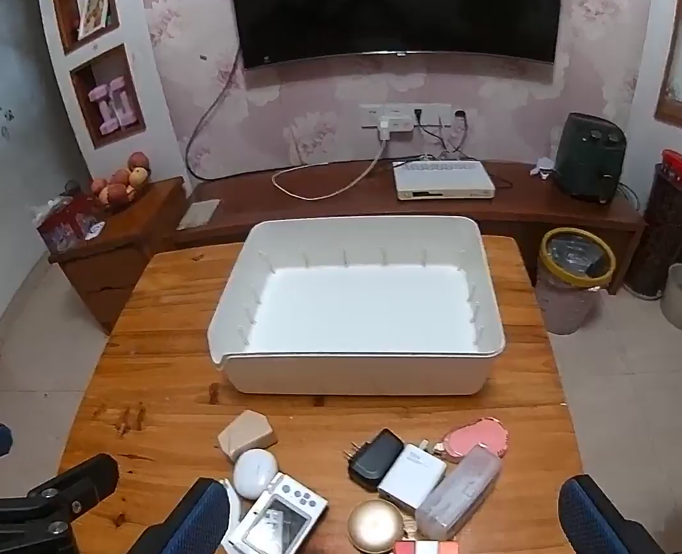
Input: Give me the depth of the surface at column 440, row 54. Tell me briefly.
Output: Its depth is about 1.22m.
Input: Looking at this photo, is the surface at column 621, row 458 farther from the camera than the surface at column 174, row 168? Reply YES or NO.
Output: NO
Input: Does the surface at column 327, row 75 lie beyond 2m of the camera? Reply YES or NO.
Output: NO
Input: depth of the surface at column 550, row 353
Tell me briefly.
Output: The camera is 0.44m from the surface at column 550, row 353.
